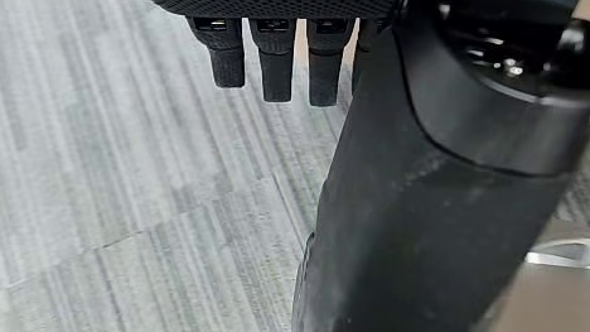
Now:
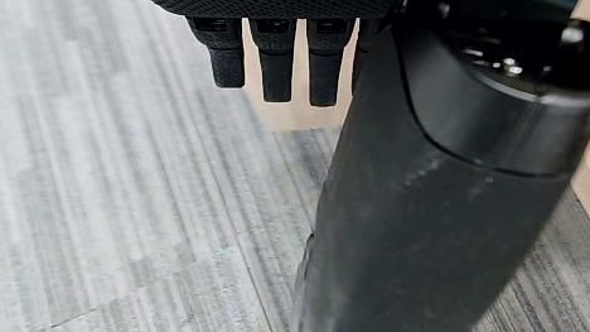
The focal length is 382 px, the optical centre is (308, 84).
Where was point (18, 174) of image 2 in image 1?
[66, 109]
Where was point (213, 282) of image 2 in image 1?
[249, 209]
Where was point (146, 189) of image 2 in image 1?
[184, 123]
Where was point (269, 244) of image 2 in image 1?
[302, 175]
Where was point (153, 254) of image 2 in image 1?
[193, 183]
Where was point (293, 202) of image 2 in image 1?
[325, 136]
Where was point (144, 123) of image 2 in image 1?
[179, 60]
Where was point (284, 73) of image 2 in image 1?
on the gripper
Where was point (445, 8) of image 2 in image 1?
on the gripper
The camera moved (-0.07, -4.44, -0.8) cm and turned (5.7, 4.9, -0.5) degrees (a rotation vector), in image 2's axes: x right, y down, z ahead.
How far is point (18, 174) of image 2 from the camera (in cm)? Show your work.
Match in image 1: (66, 109)
Lens distortion: small
Corrected for the turn = (66, 109) rotated by (-5.7, -4.9, 0.5) degrees = (14, 148)
Shift in y = 148 - 174 = -26 px
Pixels from centre = 148 - 84 = 64 px
Depth = (focal length · move down - pixels from centre · move ahead) / shift = (382 · (-4.44) - 64 · (-0.8)) / (-26) = (-1696.08 - (-51.2)) / (-26) = -1644.88 / (-26) = 63.3 cm
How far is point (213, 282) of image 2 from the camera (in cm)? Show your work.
Match in image 1: (249, 209)
Lens distortion: small
Corrected for the turn = (249, 209) rotated by (-5.7, -4.9, 0.5) degrees = (211, 255)
Shift in y = 255 - 282 = -27 px
Pixels from centre = 255 - 84 = 171 px
Depth = (focal length · move down - pixels from centre · move ahead) / shift = (382 · (-4.44) - 171 · (-0.8)) / (-27) = (-1696.08 - (-136.8)) / (-27) = -1559.28 / (-27) = 57.8 cm
